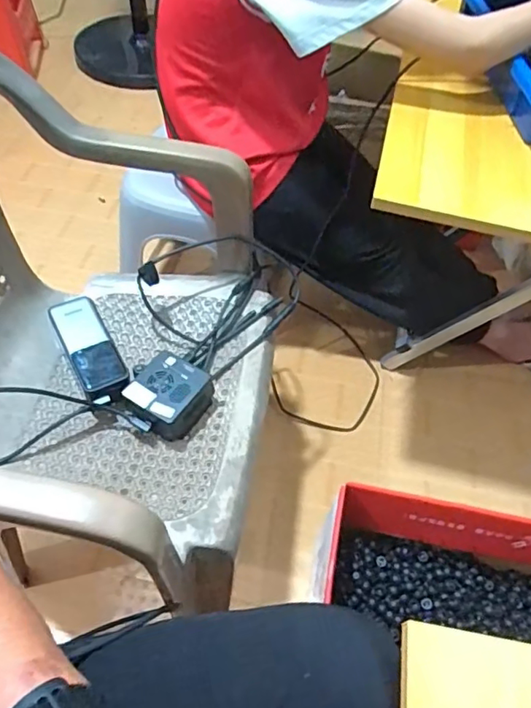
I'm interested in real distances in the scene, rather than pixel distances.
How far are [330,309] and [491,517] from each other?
565 mm

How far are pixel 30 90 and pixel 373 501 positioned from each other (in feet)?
2.09

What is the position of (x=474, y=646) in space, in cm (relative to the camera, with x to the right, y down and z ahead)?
(12.8, 17.9, 33.5)

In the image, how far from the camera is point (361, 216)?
0.86 m

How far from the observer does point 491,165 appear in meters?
0.63

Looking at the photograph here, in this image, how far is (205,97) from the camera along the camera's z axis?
29.60 inches

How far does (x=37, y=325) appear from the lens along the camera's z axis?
0.69 metres

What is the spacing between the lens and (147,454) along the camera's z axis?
612 mm

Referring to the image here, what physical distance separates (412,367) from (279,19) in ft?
2.22

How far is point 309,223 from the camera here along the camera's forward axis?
34.33 inches

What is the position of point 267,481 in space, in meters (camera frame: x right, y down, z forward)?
(0.003, 0.213, 0.913)

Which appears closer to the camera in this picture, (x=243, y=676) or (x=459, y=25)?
(x=243, y=676)

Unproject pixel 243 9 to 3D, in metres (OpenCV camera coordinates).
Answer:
(-0.027, -0.421, 0.668)

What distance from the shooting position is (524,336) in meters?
1.05

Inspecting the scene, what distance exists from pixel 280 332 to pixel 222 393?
0.47m

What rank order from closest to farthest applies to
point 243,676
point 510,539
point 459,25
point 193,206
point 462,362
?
point 243,676
point 459,25
point 510,539
point 193,206
point 462,362

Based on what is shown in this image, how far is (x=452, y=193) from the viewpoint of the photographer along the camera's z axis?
23.40 inches

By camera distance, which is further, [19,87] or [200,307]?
[200,307]

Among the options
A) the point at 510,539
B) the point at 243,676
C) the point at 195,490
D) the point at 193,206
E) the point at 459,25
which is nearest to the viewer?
the point at 243,676

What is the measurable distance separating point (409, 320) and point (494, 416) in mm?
243

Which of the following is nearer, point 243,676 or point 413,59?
point 243,676

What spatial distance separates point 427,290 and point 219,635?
2.587 ft

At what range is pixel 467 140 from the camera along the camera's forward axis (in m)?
0.67
